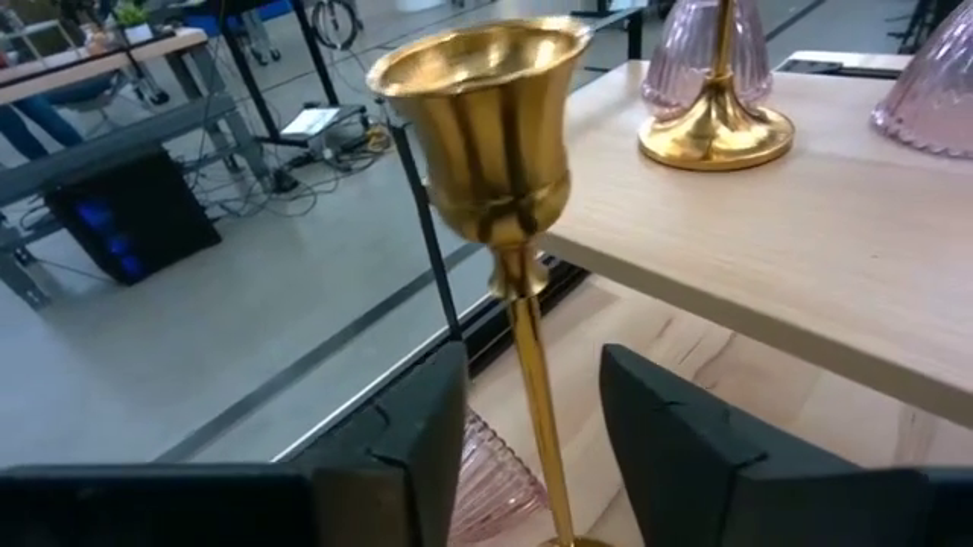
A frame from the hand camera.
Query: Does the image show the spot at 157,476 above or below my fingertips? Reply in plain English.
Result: The spot at 157,476 appears below the fingertips in the image.
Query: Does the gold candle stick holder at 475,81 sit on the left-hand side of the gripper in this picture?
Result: Yep.
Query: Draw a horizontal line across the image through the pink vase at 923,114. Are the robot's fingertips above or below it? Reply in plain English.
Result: The robot's fingertips appear below the pink vase at 923,114 in the image.
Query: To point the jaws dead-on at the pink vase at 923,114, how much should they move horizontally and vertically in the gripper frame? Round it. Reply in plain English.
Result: The in-plane displacement from the gripper axis to the pink vase at 923,114 amounts to 17 centimeters right and 5 centimeters up.
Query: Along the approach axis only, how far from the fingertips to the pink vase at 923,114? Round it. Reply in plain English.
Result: The forward offset of the pink vase at 923,114 from the gripper's fingertips along the tool axis is 11 centimeters.
